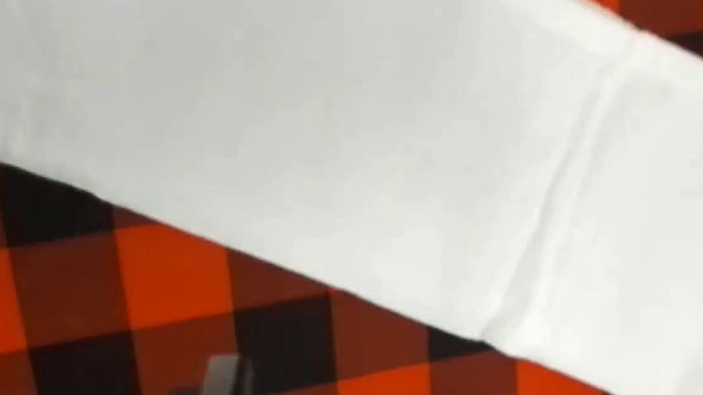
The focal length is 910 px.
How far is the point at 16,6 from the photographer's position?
310 millimetres

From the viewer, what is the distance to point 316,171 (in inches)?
13.64

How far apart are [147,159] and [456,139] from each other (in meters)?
0.117

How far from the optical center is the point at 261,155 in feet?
1.117

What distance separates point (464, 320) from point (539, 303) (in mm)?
32

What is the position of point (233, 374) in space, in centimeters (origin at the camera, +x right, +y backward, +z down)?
(-1.9, -14.4, 2.9)

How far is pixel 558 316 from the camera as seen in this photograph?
38.5cm

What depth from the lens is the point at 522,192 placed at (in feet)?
1.210

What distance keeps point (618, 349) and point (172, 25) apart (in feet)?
0.755

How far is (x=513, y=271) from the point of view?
1.237ft

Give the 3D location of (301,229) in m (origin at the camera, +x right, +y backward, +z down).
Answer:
(-0.020, -0.351, 0.013)

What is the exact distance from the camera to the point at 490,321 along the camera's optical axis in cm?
38.1

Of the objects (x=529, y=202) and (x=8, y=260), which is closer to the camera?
(x=8, y=260)

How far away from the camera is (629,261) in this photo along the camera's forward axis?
0.386 metres

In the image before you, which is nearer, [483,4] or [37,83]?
[37,83]

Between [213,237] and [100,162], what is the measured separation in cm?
5.0

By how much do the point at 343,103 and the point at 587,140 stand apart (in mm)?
101

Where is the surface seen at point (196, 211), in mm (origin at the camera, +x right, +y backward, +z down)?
(-58, -340, 5)

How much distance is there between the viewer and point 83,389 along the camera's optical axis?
1.158 ft

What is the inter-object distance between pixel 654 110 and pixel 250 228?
0.168 m

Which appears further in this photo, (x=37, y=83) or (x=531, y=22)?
(x=531, y=22)
